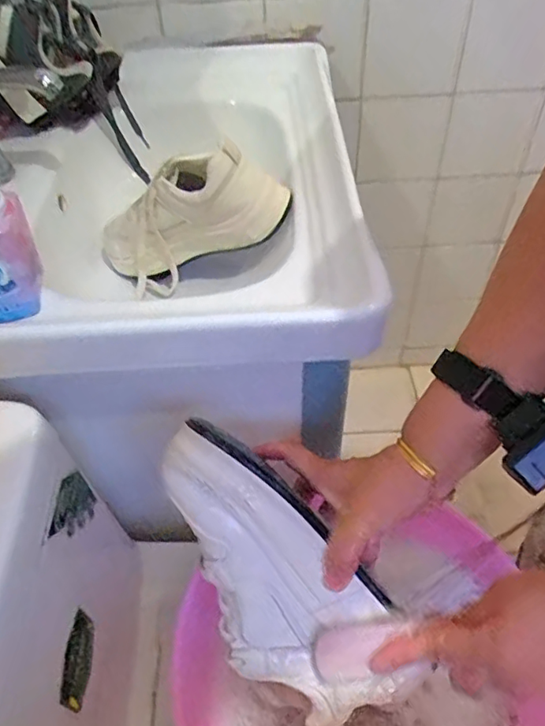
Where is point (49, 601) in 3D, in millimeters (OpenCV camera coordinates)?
(-242, 259, 604)

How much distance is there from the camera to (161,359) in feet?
1.615

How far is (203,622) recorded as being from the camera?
0.504 m

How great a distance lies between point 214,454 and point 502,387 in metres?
0.200

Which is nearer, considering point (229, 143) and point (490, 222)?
point (229, 143)

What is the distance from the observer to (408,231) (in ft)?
3.936

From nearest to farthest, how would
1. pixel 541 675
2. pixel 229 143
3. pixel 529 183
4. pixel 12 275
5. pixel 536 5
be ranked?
pixel 541 675
pixel 12 275
pixel 229 143
pixel 536 5
pixel 529 183

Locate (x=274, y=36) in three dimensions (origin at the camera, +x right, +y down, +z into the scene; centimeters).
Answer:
(0.3, -52.0, 89.1)

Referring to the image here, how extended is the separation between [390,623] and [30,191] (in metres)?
0.635

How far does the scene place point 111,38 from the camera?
2.618ft

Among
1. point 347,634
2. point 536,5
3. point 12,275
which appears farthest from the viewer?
point 536,5

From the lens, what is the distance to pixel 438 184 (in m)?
1.096

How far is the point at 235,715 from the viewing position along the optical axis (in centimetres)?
48.3

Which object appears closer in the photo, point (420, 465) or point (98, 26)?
point (420, 465)

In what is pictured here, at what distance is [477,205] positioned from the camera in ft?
3.720

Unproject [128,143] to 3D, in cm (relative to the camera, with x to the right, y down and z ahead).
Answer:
(-21.2, -32.4, 82.2)

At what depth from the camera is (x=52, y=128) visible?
78.8 cm

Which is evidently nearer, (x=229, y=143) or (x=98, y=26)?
(x=229, y=143)

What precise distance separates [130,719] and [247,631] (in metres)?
0.312

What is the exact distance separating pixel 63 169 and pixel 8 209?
0.989 ft

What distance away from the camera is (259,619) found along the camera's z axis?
1.276 ft

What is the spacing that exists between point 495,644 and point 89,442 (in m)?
0.423

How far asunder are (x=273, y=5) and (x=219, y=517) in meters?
0.794
